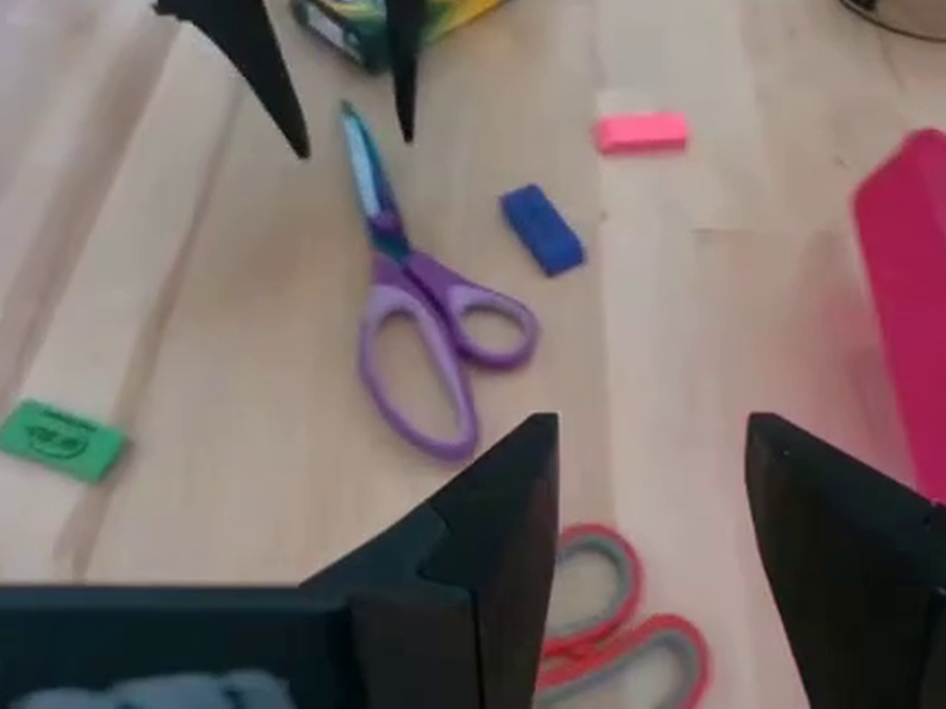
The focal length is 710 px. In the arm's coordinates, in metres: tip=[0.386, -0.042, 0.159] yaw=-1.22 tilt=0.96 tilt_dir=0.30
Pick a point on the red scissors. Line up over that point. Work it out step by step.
Red scissors: pixel (591, 646)
Spot straight below the gripper: (583, 637)
Offset right in the image: about 0.003 m
Offset up in the image: about -0.002 m
Image right, in the arm's axes = (cos(yaw), sin(yaw)) = (cos(-1.22), sin(-1.22)) = (0.344, -0.939)
Image up, in the arm's axes = (-sin(yaw), cos(yaw)) = (0.939, 0.344)
Move = offset right * image right + offset up * image up = 0.003 * (0.344, -0.939) + (-0.002) * (0.939, 0.344) = (-0.001, -0.004) m
Target = tip + move = (0.386, -0.042) + (-0.001, -0.004) = (0.385, -0.046) m
Distance to move = sqrt((-0.001)^2 + (-0.004)^2) = 0.004 m
Lined up to begin with (within 0.02 m)? 0.004 < 0.02, so yes
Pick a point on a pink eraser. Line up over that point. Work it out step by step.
Pink eraser: pixel (639, 130)
Spot straight below the gripper: (583, 637)
Offset right in the image: about 0.030 m
Offset up in the image: about 0.248 m
Image right, in the arm's axes = (cos(yaw), sin(yaw)) = (cos(-1.22), sin(-1.22)) = (0.344, -0.939)
Image up, in the arm's axes = (-sin(yaw), cos(yaw)) = (0.939, 0.344)
Move = offset right * image right + offset up * image up = 0.030 * (0.344, -0.939) + 0.248 * (0.939, 0.344) = (0.243, 0.057) m
Target = tip + move = (0.386, -0.042) + (0.243, 0.057) = (0.629, 0.015) m
Distance to move = sqrt(0.243^2 + 0.057^2) = 0.250 m
Lined up to begin with (within 0.02 m)? 0.250 >= 0.02, so no
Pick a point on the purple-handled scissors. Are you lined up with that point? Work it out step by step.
Purple-handled scissors: pixel (420, 293)
Spot straight below the gripper: (583, 637)
Offset right in the image: about -0.070 m
Offset up in the image: about 0.135 m
Image right, in the arm's axes = (cos(yaw), sin(yaw)) = (cos(-1.22), sin(-1.22)) = (0.344, -0.939)
Image up, in the arm's axes = (-sin(yaw), cos(yaw)) = (0.939, 0.344)
Move = offset right * image right + offset up * image up = -0.070 * (0.344, -0.939) + 0.135 * (0.939, 0.344) = (0.103, 0.112) m
Target = tip + move = (0.386, -0.042) + (0.103, 0.112) = (0.489, 0.070) m
Distance to move = sqrt(0.103^2 + 0.112^2) = 0.152 m
Lined up (within 0.02 m)? 0.152 >= 0.02, so no
